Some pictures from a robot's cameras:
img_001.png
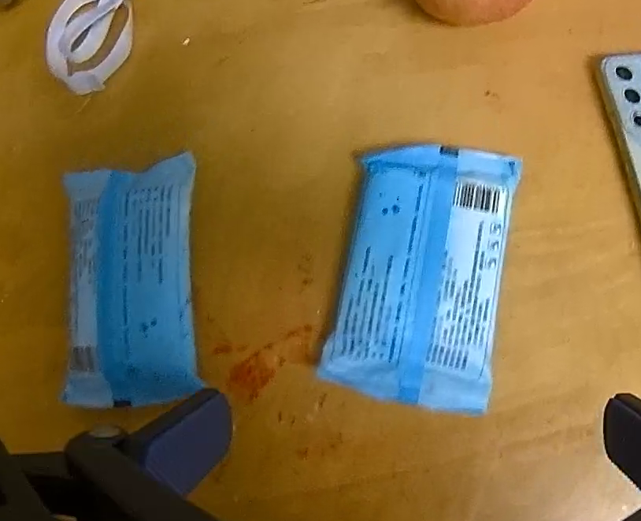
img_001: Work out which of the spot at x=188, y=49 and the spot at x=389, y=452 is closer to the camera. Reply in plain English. It's the spot at x=389, y=452.
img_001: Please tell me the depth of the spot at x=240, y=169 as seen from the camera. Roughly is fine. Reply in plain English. Approximately 302 mm.
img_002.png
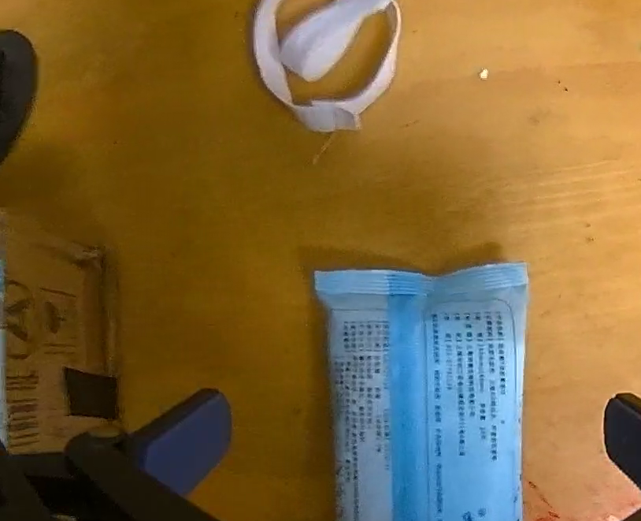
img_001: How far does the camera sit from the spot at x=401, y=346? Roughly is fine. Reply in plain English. 258 mm.
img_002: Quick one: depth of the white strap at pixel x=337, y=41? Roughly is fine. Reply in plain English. 220 mm or so.
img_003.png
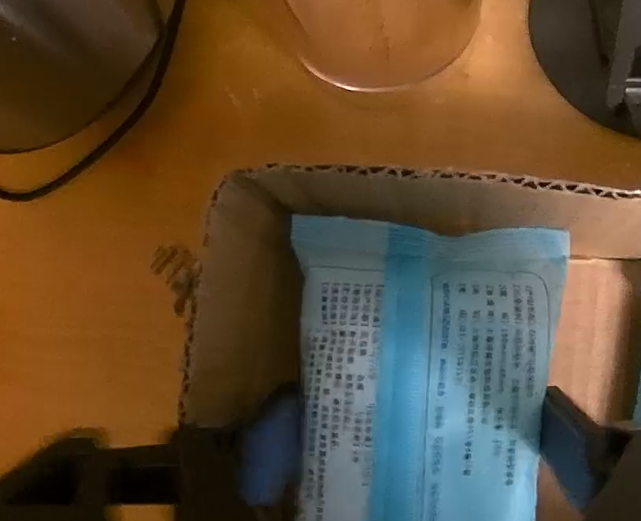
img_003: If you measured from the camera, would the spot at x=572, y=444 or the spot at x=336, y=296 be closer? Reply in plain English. The spot at x=572, y=444 is nearer.
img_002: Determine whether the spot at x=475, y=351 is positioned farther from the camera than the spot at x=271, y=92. nope
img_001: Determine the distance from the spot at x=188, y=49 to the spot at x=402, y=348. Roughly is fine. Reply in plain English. They're about 211 mm apart.
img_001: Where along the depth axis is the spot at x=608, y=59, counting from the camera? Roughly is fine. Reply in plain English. 280 mm from the camera.
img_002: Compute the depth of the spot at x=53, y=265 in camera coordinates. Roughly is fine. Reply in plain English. Somewhere near 199 mm.
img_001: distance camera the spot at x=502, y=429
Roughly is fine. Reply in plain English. 257 mm from the camera.
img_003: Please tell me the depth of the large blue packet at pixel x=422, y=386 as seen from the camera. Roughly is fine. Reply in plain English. I'd say 125 mm.
